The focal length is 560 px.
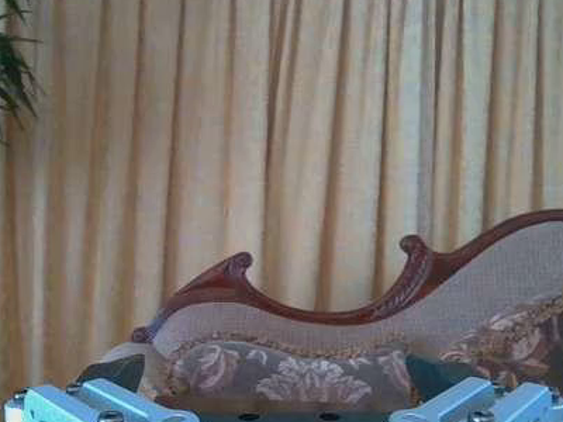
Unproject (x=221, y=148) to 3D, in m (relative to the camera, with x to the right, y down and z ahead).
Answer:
(-0.254, -0.262, 2.339)

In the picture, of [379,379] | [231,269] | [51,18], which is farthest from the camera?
[51,18]

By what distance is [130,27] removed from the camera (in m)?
2.29

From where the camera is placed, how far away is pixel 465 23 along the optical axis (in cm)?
242.6

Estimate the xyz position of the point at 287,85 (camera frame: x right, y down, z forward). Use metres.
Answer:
(0.024, -0.528, 2.367)

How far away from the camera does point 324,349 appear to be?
65.44 inches

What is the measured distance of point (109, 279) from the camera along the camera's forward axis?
2.29 m

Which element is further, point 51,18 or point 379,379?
point 51,18

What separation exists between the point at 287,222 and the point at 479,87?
994 mm

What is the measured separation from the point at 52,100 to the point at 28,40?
0.853ft

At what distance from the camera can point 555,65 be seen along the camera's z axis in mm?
2479

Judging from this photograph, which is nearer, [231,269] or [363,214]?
[231,269]

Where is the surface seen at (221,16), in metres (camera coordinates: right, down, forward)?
(-0.252, -0.813, 2.342)

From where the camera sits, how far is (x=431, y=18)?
2.40 meters

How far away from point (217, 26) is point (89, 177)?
83.0cm

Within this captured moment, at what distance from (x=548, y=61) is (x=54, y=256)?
7.414 feet

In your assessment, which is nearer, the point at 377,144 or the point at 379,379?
the point at 379,379

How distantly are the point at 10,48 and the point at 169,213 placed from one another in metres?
0.89

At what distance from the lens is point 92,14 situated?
2.28 metres

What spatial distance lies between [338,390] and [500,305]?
607 millimetres

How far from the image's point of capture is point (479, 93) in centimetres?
242.3

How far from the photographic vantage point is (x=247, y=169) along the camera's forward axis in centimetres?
231.5

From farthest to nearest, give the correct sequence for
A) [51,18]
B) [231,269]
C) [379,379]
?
[51,18]
[231,269]
[379,379]
